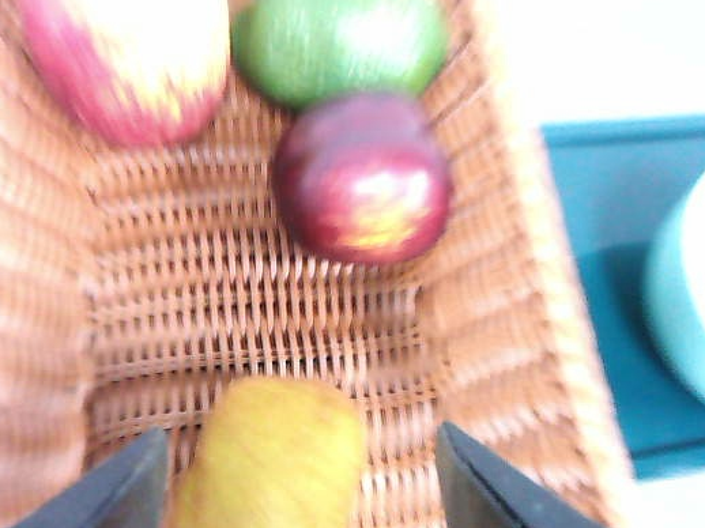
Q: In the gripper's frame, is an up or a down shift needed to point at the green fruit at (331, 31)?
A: Up.
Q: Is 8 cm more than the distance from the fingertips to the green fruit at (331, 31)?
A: No.
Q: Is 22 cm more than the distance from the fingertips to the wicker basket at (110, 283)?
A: Yes.
